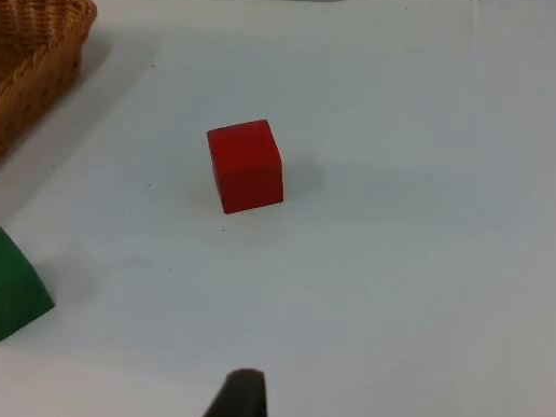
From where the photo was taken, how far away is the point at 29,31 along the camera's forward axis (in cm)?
66.8

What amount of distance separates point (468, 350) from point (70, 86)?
441 mm

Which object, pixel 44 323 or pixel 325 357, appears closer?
pixel 325 357

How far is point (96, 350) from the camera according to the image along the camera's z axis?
44.6cm

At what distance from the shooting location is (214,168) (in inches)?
19.63

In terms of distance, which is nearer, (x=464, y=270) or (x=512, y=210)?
(x=464, y=270)

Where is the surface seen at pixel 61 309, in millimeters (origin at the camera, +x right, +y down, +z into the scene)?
(-153, 72, 471)

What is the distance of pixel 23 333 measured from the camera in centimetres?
45.9

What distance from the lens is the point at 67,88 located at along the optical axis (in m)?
0.636

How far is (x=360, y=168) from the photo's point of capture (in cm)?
55.1

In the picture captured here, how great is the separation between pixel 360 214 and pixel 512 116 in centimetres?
18.0

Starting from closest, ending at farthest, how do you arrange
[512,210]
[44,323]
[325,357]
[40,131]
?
[325,357] → [44,323] → [512,210] → [40,131]

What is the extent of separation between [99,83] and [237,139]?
0.207 metres

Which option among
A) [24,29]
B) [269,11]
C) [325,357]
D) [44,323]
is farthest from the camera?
[269,11]

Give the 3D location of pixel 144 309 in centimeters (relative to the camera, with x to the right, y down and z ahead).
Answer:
(-9.4, 7.2, 46.7)

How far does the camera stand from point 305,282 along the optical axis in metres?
0.475

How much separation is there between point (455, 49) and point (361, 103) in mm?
126

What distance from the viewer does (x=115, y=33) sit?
701 millimetres

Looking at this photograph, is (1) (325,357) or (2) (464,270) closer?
(1) (325,357)

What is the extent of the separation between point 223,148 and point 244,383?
0.405m

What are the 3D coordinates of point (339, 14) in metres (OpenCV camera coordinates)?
(0.066, -0.206, 0.708)

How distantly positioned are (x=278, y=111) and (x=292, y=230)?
0.143m

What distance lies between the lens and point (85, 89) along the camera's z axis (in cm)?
64.1
